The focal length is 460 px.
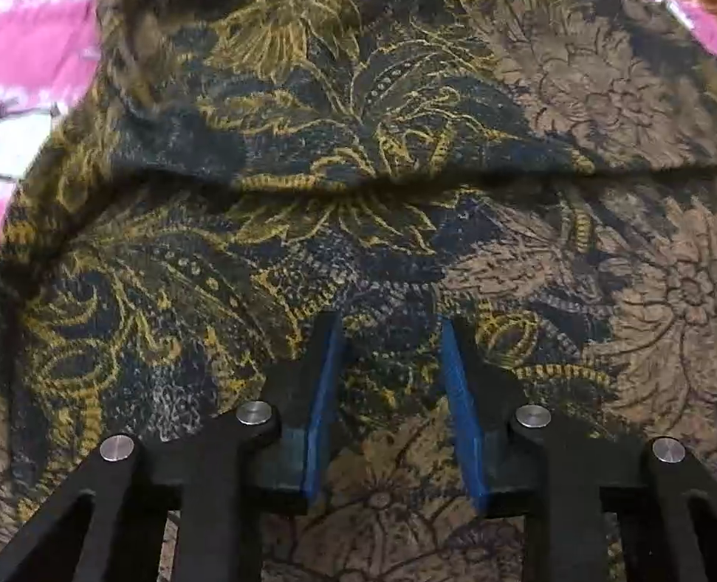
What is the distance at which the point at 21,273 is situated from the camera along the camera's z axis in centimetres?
10.3

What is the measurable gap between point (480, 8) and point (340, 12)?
0.082 metres

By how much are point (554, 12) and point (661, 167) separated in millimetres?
112

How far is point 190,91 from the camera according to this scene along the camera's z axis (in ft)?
0.517

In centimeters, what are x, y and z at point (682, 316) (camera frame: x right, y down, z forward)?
(11.7, 1.4, 13.5)

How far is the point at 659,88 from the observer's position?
0.199 metres

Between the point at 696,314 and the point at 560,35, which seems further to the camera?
the point at 560,35

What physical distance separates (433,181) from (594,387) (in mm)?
83

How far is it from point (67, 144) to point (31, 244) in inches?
1.51

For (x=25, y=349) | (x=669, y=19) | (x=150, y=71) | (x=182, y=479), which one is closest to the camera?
(x=182, y=479)

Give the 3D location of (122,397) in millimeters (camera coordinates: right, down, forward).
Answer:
(-59, 29, 102)

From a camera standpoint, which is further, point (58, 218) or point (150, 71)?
point (150, 71)

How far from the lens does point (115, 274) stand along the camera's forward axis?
117 mm

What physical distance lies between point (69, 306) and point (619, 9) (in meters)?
0.326

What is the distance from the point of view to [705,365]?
0.126 m

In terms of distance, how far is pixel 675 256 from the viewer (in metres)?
0.149

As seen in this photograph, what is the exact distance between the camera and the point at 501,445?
7.6 cm

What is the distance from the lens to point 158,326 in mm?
112

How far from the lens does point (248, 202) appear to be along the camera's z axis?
13.5 centimetres

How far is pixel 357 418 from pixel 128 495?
0.061 metres

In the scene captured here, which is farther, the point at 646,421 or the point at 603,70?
the point at 603,70

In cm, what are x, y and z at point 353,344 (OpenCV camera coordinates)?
(-0.1, 1.4, 12.0)

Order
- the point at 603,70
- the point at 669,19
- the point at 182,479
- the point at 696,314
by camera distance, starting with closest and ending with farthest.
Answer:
the point at 182,479 < the point at 696,314 < the point at 603,70 < the point at 669,19
